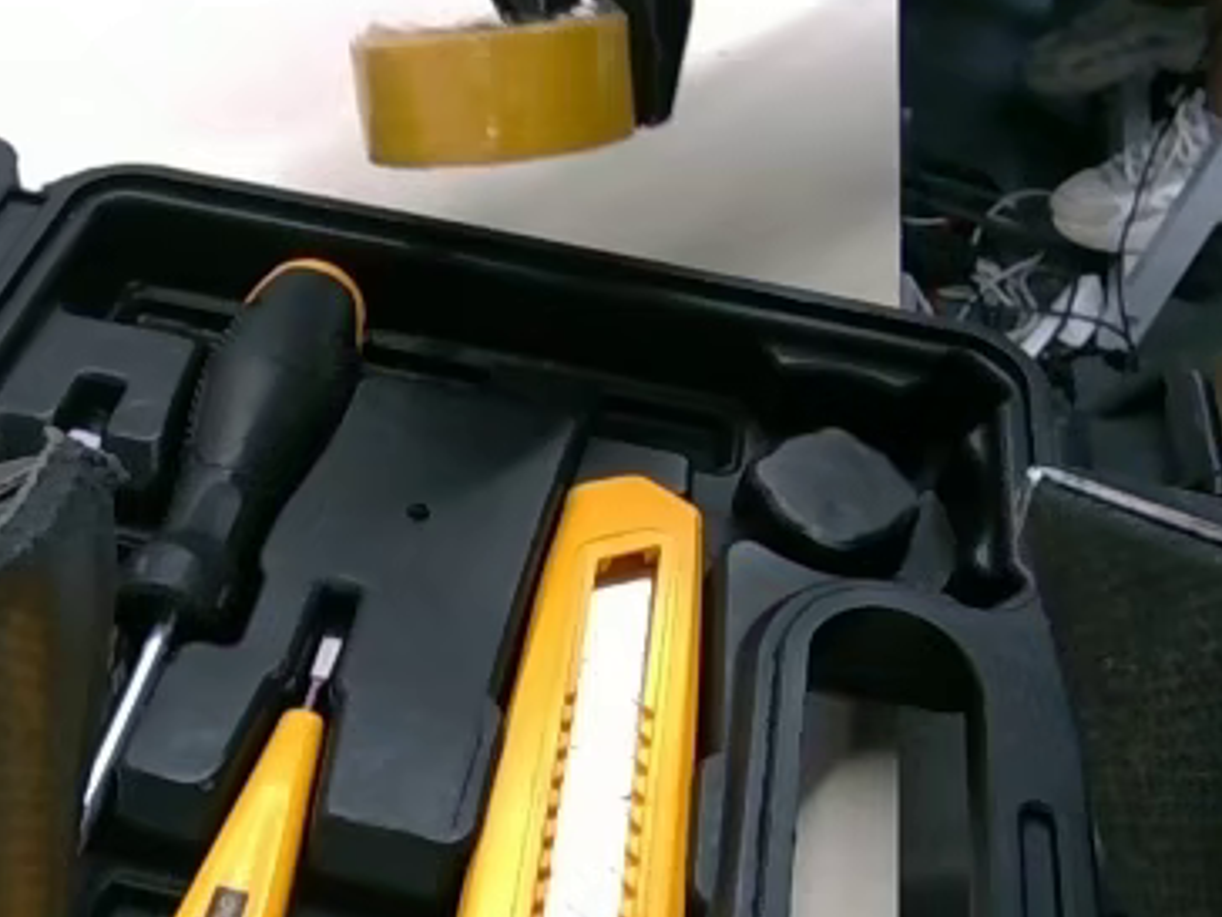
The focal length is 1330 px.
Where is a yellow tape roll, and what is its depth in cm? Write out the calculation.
Position in the image: (448, 95)
Endpoints: (360, 100), (628, 83)
Apparent span = √((628 - 360)² + (100 - 83)²) = 269 px
Physical span ≈ 4.3 cm
Depth = focal length × physical span / apparent span = 1330 × 4.3 / 269 = 21.3 cm
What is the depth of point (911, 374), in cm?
23.6
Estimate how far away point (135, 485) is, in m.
0.222
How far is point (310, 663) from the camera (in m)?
0.202
